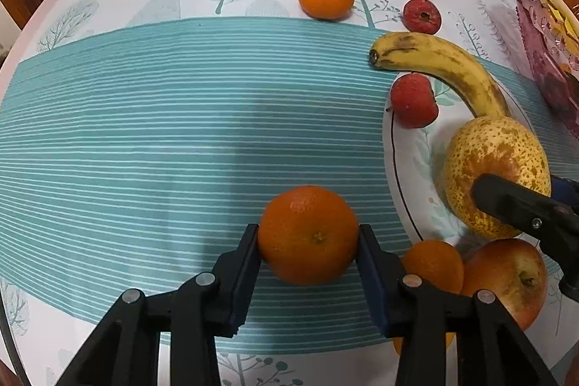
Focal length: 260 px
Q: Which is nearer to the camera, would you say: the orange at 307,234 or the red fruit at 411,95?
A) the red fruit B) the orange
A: B
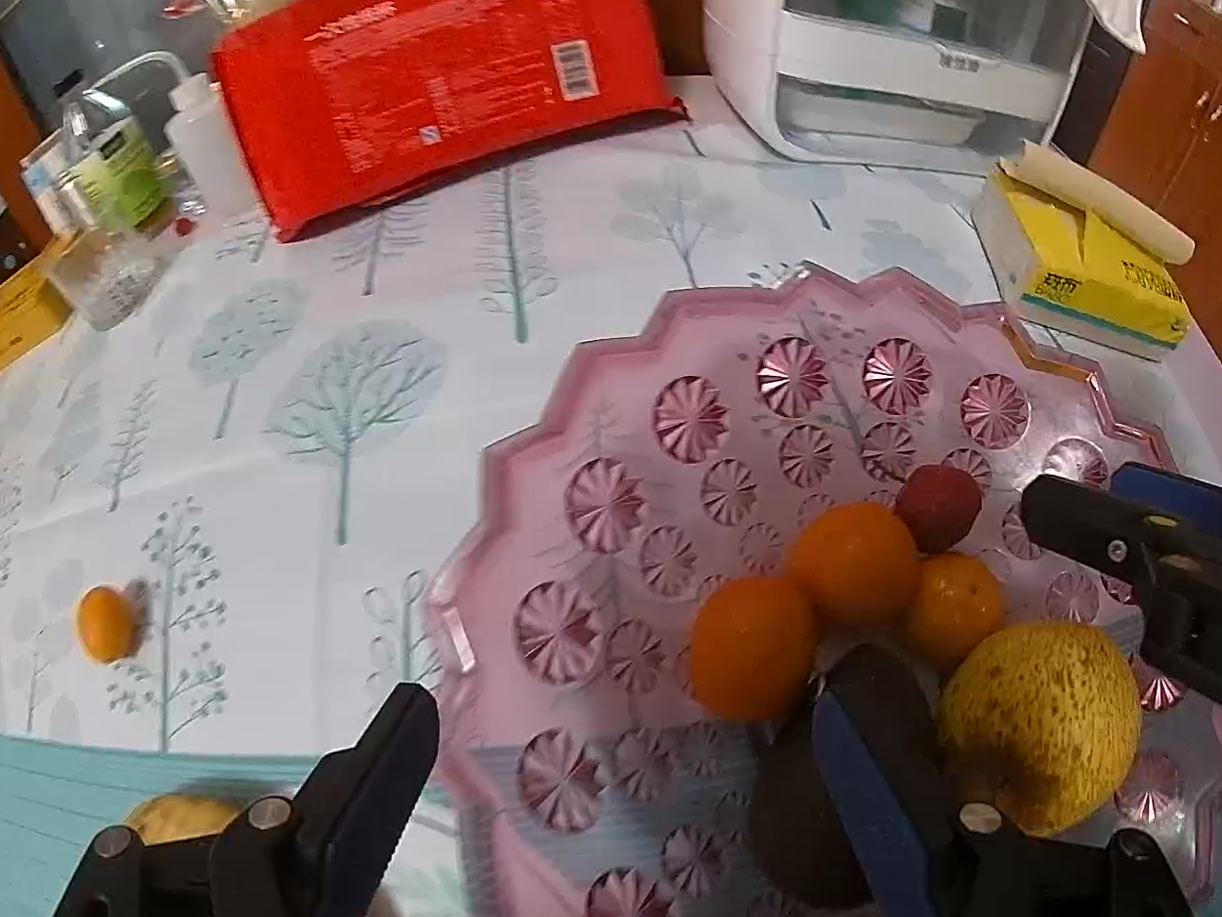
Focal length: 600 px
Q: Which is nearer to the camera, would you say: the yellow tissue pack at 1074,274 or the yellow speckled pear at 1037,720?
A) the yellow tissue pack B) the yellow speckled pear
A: B
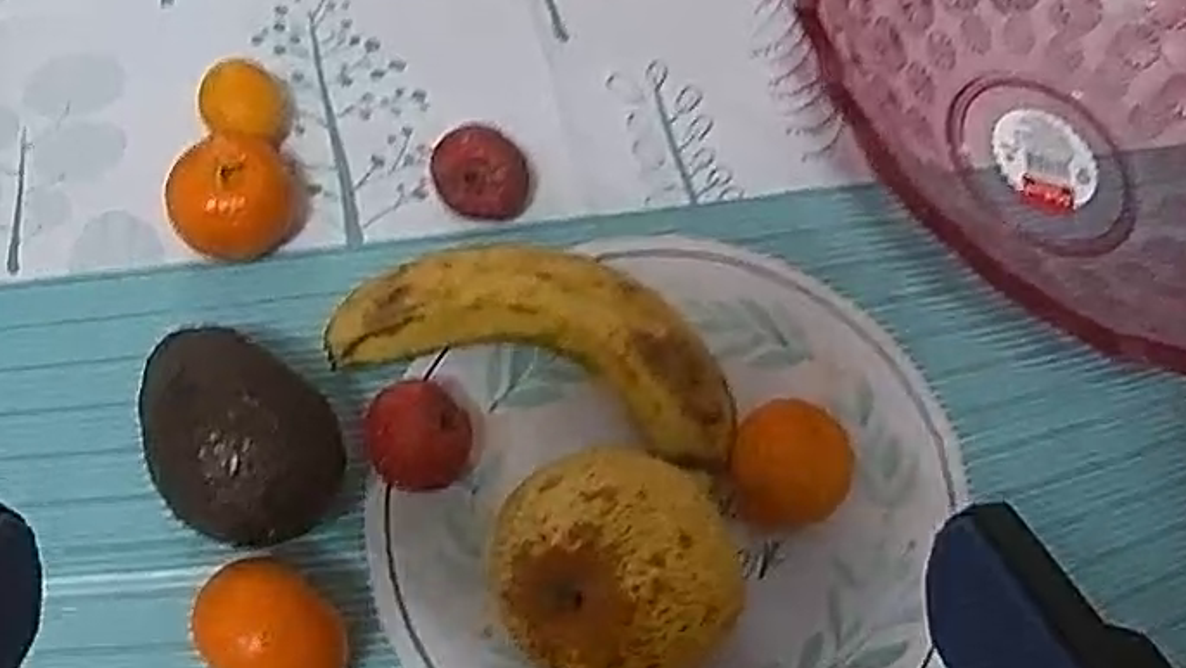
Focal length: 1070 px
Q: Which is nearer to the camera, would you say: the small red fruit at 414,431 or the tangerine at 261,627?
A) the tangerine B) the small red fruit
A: A
